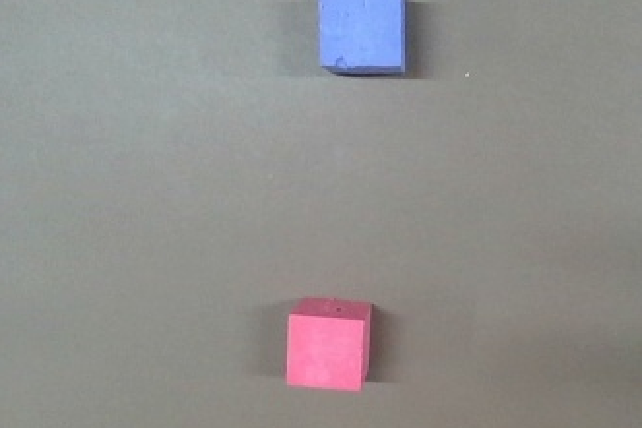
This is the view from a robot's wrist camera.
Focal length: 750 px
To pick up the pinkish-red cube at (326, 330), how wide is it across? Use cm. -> 6.4 centimetres
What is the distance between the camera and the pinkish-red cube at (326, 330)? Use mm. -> 589 millimetres
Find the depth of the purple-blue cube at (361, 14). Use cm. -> 55.2 centimetres
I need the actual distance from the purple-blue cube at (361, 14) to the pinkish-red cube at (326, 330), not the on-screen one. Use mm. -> 240 millimetres
